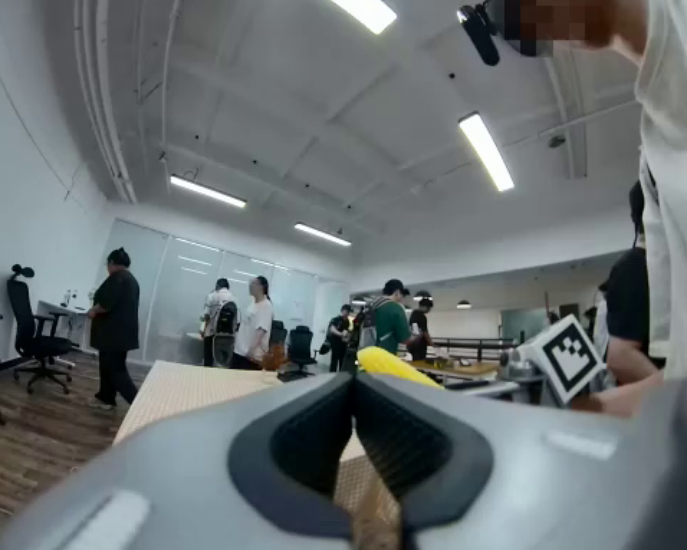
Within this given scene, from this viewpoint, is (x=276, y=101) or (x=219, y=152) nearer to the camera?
(x=276, y=101)

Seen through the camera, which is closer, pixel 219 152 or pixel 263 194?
pixel 219 152

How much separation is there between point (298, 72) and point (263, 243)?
3.332 metres

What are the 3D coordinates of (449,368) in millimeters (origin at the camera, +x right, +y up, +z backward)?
(1234, -1110, -2306)

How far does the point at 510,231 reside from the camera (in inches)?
120.11

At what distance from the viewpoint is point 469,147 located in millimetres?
2590

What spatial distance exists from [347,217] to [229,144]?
268.8cm

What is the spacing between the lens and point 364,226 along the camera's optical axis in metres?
4.948

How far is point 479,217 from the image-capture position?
3514 mm

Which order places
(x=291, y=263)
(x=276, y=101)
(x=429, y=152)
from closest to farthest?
(x=276, y=101)
(x=429, y=152)
(x=291, y=263)

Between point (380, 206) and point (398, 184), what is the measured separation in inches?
27.09

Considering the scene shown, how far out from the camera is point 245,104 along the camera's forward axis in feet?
7.408

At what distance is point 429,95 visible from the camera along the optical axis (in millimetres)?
1978

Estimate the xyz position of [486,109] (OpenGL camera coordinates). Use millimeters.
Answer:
(1763, 2020, -1953)

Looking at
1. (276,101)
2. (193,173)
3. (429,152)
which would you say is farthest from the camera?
(193,173)

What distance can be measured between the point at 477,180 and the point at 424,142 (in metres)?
1.298

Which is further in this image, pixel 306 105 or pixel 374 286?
pixel 374 286

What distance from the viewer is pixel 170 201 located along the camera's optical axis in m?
3.374

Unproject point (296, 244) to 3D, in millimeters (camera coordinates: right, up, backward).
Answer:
(-1103, 710, -5014)

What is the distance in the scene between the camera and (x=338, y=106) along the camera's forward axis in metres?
2.230

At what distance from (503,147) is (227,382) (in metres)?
3.932

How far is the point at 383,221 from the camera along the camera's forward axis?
5166 millimetres

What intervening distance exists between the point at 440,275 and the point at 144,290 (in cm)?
539.1
